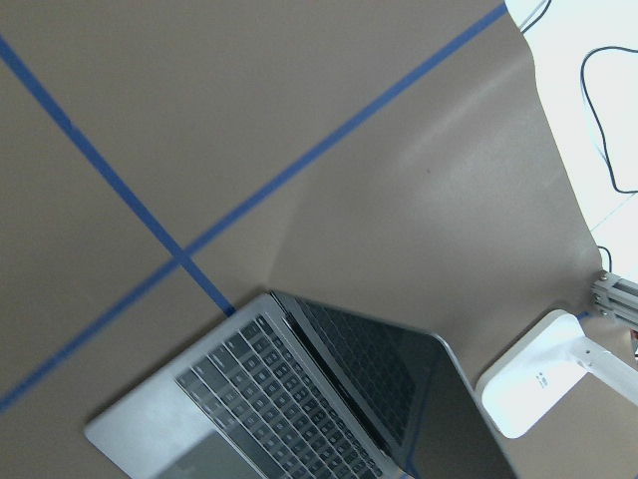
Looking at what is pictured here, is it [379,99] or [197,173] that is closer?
[197,173]

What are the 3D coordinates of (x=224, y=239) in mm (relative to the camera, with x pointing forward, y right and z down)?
(417, -85, -2)

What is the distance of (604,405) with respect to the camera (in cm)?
65.1

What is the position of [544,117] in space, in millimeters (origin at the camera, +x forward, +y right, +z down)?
(497, 243, -134)

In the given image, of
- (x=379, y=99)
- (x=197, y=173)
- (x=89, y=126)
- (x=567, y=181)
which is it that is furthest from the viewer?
(x=567, y=181)

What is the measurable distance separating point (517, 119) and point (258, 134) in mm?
277

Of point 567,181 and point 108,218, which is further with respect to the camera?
point 567,181

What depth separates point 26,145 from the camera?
0.35 m

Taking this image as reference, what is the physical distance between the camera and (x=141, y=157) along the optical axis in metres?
0.38

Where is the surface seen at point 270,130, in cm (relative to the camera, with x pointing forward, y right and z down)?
(40.4, -4.2, -9.7)

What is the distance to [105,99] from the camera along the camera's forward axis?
0.36 m

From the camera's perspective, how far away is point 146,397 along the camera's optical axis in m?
0.43

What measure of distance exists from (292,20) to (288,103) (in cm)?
6.6

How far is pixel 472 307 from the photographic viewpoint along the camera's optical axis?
53.6 centimetres

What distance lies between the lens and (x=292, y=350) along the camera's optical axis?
0.46 metres

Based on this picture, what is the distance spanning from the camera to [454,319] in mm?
533

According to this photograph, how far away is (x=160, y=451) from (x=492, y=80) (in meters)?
0.49

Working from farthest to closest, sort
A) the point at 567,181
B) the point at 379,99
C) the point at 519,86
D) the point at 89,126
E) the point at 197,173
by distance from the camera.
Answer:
the point at 567,181 → the point at 519,86 → the point at 379,99 → the point at 197,173 → the point at 89,126

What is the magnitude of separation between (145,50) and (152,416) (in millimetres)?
322

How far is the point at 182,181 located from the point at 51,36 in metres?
0.14

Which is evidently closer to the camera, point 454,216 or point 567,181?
point 454,216

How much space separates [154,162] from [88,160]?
49 mm

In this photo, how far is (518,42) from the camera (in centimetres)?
46.2
